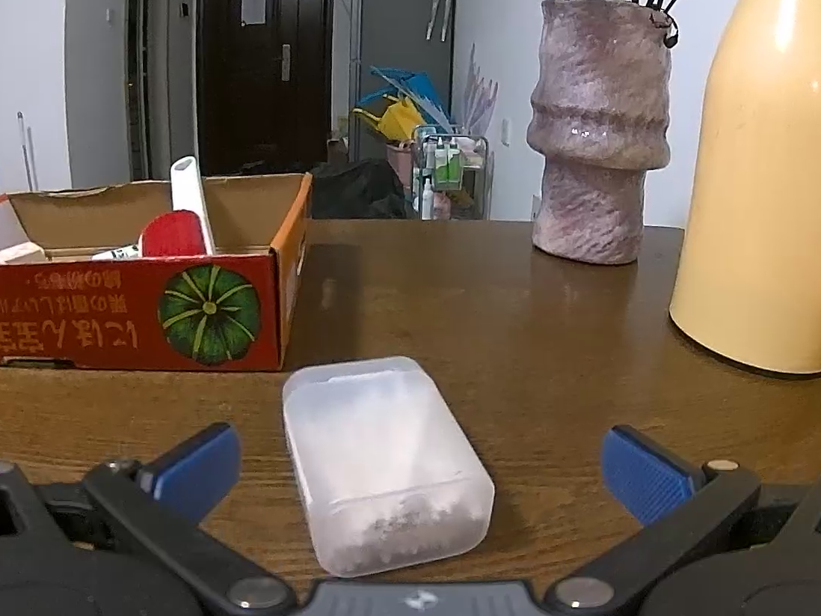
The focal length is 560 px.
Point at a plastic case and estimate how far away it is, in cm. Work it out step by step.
Pixel: (380, 465)
Edge pixels: (297, 482), (468, 440)
Size in the image = sqrt((468 - 297)**2 + (482 - 440)**2) = 176 px
Actual size ~ 6.2 cm
Depth = focal length * actual size / size in the image = 560 * 6.2 / 176 = 19.7 cm
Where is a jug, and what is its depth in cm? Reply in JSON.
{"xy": [788, 176], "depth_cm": 27.6}
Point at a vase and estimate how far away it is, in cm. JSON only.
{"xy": [597, 131], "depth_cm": 44.3}
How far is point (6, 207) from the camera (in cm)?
43.8
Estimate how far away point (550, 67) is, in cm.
45.7
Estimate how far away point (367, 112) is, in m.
2.72
